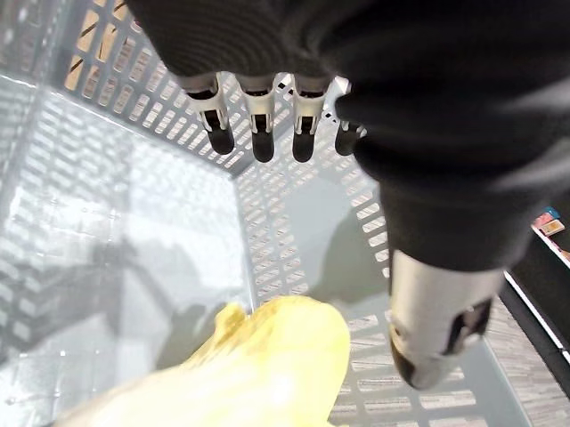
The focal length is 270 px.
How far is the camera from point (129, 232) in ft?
0.89

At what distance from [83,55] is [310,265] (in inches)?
11.79

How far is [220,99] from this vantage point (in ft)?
0.49

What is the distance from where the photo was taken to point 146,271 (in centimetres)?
26.6

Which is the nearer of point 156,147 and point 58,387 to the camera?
point 58,387

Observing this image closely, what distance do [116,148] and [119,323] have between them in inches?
7.36

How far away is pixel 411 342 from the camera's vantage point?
86mm

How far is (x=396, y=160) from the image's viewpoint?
6.1cm

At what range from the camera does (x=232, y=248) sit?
0.34 m

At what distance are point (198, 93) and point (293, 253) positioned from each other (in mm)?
213

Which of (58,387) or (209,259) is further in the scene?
(209,259)

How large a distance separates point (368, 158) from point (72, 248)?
268 millimetres

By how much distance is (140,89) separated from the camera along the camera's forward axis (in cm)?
28.8

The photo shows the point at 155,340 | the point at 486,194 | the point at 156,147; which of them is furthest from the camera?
the point at 156,147

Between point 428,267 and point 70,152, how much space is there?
0.33 m

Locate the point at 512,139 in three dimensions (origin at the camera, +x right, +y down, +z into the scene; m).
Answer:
(0.039, -0.015, 0.047)

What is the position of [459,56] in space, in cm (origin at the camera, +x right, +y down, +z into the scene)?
(2.7, -2.7, 4.4)

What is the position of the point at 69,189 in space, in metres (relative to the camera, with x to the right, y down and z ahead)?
(-0.206, -0.029, 0.249)

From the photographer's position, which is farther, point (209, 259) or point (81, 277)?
point (209, 259)

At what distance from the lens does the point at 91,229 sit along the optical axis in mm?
249

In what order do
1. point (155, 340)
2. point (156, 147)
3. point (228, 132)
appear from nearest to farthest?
point (228, 132) < point (155, 340) < point (156, 147)

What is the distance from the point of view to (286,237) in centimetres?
32.8

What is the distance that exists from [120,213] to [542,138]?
0.31m
